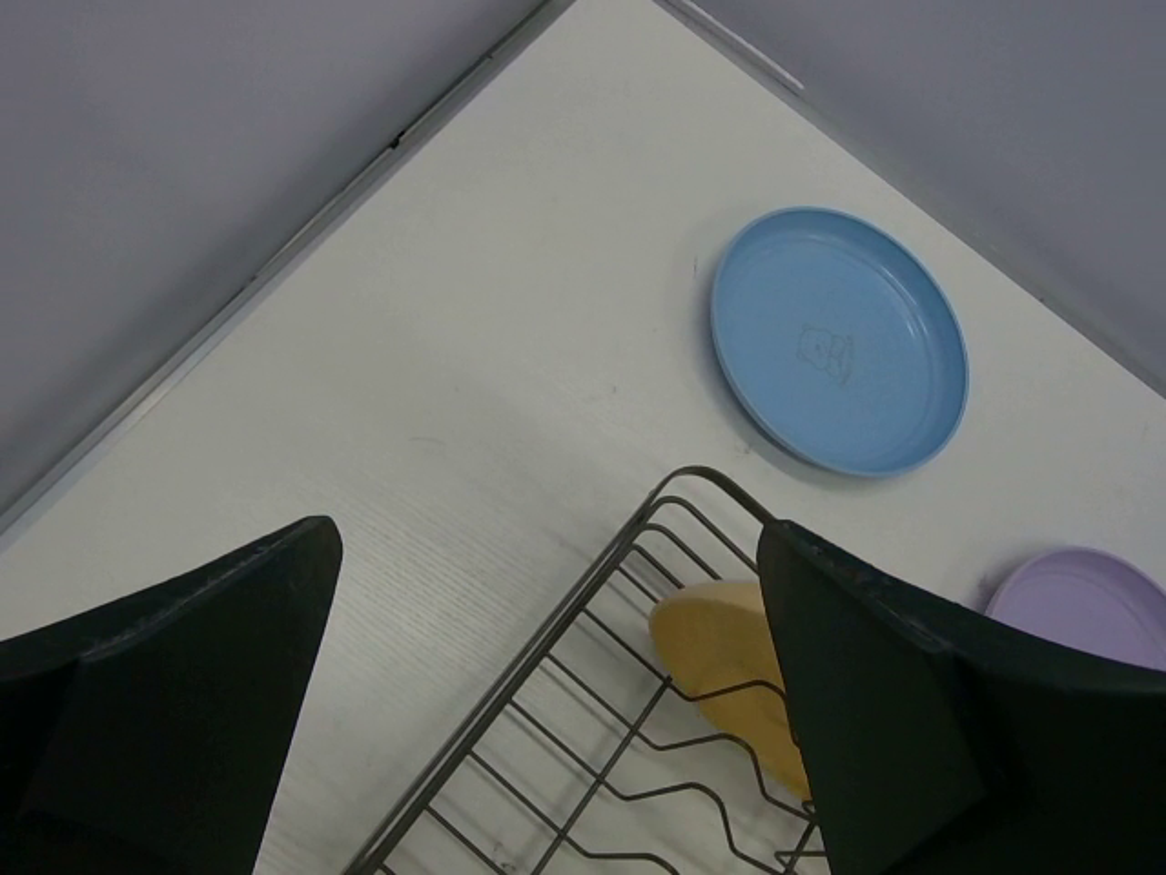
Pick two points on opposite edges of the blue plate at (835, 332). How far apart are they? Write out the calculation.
Real size ~ 19.9 cm
Edge pixels: (757, 221), (919, 464)
Size in the image = sqrt((919 - 757)**2 + (464 - 221)**2) = 292 px
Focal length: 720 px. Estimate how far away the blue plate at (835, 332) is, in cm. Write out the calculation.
Distance from the camera = focal length * real size / size in the image = 720 * 19.9 / 292 = 49.1 cm
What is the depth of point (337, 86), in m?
0.42
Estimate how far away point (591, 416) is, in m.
0.44
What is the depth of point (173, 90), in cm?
32.1
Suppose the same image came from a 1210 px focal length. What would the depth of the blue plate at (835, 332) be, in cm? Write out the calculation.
Distance from the camera = focal length * real size / size in the image = 1210 * 19.9 / 292 = 82.5 cm
